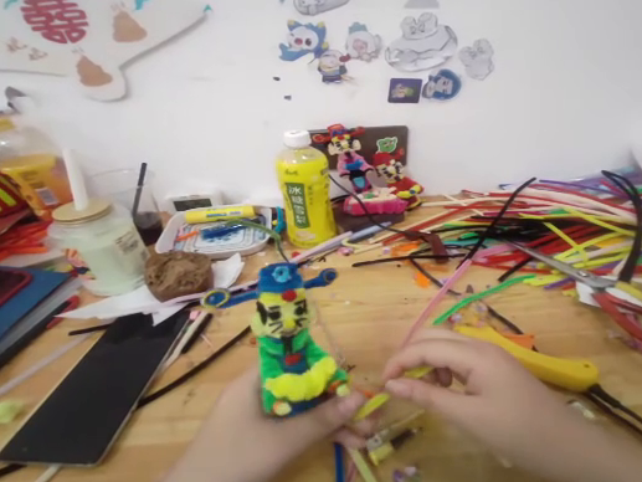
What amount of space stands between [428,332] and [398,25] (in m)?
0.45

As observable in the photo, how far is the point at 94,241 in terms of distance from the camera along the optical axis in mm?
447

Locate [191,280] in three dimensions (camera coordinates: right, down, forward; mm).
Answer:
(-137, 51, 461)

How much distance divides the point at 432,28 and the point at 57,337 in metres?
0.61

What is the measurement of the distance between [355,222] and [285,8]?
1.198 ft

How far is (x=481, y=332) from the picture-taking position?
0.38 meters

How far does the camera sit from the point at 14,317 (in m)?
0.46

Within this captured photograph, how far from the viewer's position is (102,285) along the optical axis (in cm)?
48.7

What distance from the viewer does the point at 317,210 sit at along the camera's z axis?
0.49 meters

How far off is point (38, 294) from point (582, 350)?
1.846 feet

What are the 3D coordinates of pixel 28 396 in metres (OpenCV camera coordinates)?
(-0.234, 0.159, 0.384)

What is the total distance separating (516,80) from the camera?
48.8cm

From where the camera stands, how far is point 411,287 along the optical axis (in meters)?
0.46

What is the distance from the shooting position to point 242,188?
0.62 metres

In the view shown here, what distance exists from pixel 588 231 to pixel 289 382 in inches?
17.20

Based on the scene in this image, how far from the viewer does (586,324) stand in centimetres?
39.9

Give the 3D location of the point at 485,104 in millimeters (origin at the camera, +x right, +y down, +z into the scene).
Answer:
(236, -257, 511)
